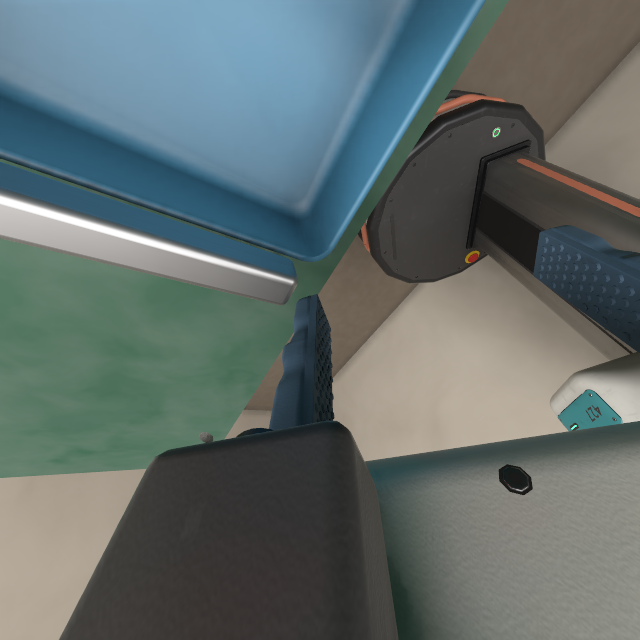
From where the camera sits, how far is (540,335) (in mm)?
822

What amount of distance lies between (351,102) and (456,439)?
3.695 ft

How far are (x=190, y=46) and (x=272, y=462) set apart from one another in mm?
123

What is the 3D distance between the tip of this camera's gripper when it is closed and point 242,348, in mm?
93

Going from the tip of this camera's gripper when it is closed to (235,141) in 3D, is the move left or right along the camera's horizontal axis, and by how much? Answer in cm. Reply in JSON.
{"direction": "left", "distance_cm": 3.6}

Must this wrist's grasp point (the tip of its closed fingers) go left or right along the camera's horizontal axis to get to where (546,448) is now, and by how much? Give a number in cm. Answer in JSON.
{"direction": "right", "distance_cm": 3.4}

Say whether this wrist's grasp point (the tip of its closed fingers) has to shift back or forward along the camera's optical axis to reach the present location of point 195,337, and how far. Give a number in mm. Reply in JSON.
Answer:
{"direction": "forward", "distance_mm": 46}

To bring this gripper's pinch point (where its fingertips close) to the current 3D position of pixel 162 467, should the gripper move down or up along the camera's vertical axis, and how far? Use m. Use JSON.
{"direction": "down", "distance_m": 0.026}

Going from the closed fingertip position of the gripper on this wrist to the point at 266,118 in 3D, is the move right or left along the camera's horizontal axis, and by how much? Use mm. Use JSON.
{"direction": "left", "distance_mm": 23}

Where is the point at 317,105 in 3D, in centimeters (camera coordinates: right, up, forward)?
(-0.1, 8.3, 10.4)

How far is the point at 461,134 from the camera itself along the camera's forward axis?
1.976ft

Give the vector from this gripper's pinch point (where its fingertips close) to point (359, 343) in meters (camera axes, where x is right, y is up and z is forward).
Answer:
(0.221, -0.138, 1.385)

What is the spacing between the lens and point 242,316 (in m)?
0.178

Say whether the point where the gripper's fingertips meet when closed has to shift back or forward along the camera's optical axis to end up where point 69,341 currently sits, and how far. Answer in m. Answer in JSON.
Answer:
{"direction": "forward", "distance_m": 0.026}

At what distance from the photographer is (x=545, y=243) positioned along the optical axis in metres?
0.109

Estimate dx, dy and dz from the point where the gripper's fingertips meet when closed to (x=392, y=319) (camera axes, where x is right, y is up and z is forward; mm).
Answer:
(368, -2, 1240)

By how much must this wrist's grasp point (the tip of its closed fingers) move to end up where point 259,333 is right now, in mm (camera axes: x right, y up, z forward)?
(-46, -15, 57)

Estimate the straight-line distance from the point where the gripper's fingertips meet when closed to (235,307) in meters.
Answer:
0.066

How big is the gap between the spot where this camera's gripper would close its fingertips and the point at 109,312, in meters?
0.124

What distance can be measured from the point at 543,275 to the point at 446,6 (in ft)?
0.330
